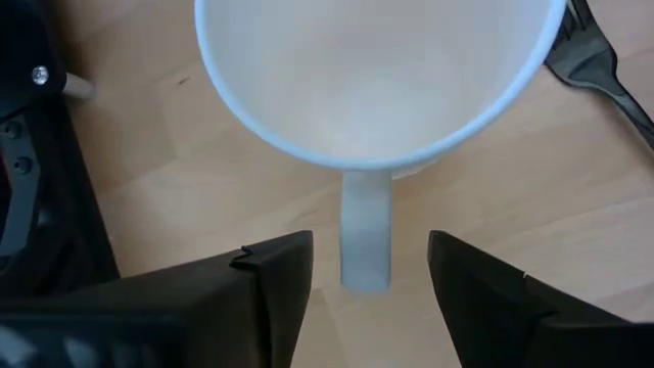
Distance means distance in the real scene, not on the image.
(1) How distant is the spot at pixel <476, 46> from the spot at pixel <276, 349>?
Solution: 10.2 cm
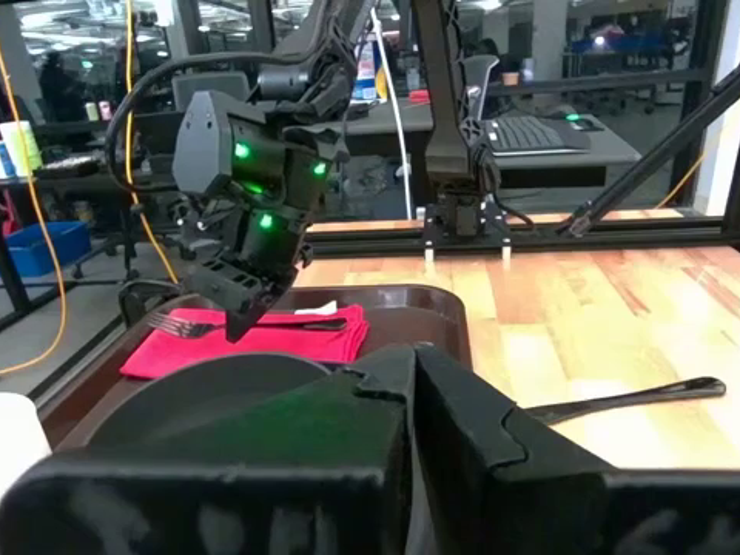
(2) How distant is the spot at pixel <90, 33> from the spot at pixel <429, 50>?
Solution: 372.1 cm
